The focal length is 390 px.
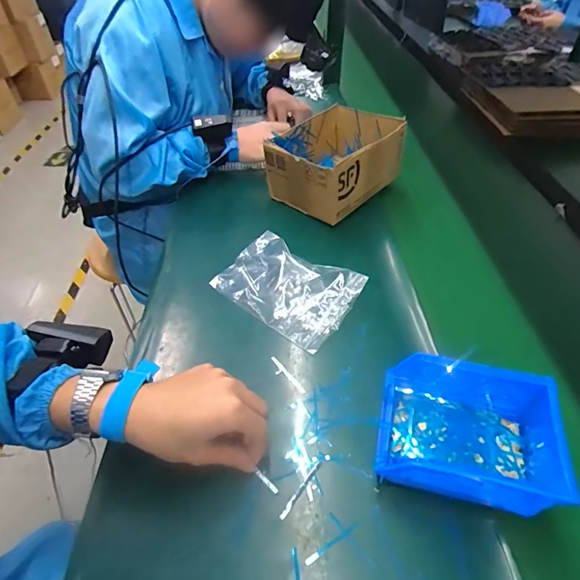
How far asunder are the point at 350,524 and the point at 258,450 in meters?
0.100

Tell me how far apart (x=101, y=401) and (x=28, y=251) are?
1.948m

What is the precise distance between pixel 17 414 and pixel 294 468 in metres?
0.239

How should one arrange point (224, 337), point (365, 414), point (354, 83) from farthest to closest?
point (354, 83) > point (224, 337) > point (365, 414)

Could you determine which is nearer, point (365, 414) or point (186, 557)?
point (186, 557)

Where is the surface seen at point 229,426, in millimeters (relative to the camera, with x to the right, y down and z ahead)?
(-50, 114, 325)

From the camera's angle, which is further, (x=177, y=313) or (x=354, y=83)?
(x=354, y=83)

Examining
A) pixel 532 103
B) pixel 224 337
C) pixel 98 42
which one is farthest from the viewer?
pixel 532 103

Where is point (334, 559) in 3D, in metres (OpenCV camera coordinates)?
(0.036, 0.220, 0.318)

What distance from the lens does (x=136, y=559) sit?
0.329 meters

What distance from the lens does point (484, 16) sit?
1501 millimetres

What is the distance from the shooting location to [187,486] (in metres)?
0.362

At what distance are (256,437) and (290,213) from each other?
0.406m

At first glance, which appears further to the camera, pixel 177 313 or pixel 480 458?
pixel 177 313

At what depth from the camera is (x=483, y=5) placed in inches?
60.29

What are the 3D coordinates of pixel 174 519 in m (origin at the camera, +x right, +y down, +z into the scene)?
(-0.103, 0.205, 0.348)

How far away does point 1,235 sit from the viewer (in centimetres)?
188.6

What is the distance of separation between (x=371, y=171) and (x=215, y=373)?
43.0 centimetres

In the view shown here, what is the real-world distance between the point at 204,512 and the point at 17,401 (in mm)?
184

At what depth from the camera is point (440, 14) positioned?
52.46 inches

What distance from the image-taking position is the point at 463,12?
1.607 metres

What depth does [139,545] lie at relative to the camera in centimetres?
33.5

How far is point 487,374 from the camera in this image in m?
0.358
